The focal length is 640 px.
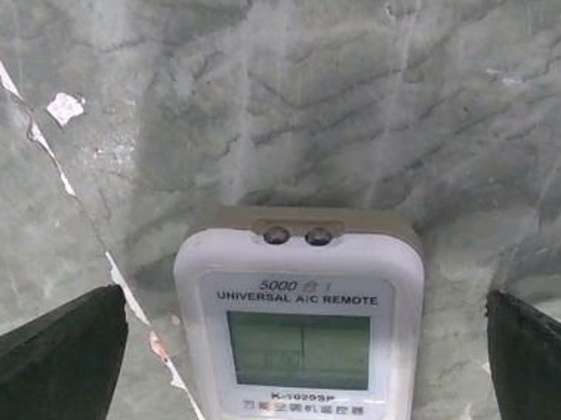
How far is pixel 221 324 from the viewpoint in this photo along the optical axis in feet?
0.432

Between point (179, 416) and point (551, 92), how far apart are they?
137mm

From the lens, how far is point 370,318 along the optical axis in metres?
0.126

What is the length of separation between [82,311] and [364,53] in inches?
2.88

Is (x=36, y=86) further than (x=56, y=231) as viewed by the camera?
No

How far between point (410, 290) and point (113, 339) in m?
0.068

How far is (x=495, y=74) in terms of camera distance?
0.381ft

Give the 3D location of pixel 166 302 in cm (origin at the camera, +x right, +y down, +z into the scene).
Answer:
(-2.8, 2.3, 16.2)

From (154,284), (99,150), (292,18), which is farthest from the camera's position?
(154,284)

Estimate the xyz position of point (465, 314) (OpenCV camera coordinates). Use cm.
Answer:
(4.5, 2.5, 15.2)

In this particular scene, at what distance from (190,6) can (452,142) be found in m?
0.056

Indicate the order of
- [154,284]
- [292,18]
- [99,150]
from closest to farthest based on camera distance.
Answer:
[292,18], [99,150], [154,284]

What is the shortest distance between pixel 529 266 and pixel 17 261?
122mm

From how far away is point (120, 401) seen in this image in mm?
188

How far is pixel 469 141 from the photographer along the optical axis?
0.410 feet

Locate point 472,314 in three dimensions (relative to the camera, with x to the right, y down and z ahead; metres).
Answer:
(0.047, 0.025, 0.151)

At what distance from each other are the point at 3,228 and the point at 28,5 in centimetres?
5.7

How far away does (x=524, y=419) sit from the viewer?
0.376 feet

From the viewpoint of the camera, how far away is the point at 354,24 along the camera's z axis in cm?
11.5

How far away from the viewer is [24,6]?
0.399 feet

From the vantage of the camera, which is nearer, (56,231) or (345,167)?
(345,167)

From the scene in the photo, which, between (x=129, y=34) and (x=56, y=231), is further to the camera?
(x=56, y=231)

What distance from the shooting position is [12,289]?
16.6 cm
